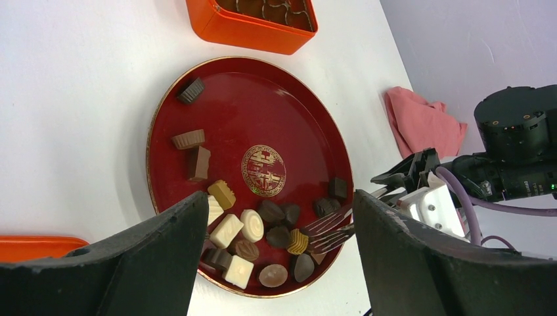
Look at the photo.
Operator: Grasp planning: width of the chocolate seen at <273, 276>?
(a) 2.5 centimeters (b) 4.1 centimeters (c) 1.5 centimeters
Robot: a
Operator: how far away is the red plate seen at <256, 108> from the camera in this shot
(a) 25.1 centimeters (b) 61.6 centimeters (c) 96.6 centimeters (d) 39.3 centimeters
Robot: d
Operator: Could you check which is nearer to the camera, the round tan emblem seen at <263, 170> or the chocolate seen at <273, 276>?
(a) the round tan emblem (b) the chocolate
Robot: b
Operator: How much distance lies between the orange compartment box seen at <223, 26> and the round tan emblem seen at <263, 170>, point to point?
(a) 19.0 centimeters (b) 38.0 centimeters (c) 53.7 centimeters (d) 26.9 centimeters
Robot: a
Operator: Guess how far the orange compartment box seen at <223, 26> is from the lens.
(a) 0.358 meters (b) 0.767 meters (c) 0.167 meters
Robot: a
